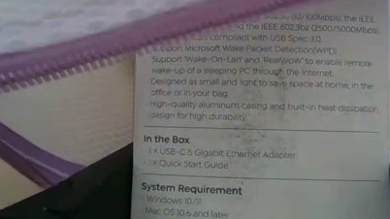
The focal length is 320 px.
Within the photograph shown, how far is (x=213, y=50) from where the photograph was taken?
93 mm

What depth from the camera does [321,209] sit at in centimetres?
8.7

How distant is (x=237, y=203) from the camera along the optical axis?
0.09 meters

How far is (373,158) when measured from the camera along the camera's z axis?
0.08m

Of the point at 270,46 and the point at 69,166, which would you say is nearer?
the point at 270,46

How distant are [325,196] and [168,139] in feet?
0.16

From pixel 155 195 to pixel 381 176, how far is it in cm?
6.2

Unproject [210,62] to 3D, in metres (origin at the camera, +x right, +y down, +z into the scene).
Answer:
(0.005, -0.014, 0.093)

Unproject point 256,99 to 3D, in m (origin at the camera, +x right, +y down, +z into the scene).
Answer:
(0.018, -0.003, 0.092)

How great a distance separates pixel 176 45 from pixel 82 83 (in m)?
0.08

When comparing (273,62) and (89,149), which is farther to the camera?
(89,149)

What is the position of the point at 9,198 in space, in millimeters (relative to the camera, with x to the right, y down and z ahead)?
(-71, 34, 126)

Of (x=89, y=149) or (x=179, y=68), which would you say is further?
(x=89, y=149)

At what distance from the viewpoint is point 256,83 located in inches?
3.62

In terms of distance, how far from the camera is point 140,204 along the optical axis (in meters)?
0.09

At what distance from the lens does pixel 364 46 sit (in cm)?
9.0

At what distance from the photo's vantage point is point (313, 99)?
9.0 centimetres

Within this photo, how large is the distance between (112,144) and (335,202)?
0.10 m

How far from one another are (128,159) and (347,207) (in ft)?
0.20

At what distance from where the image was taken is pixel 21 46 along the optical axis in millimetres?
75

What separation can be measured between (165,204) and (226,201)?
17mm
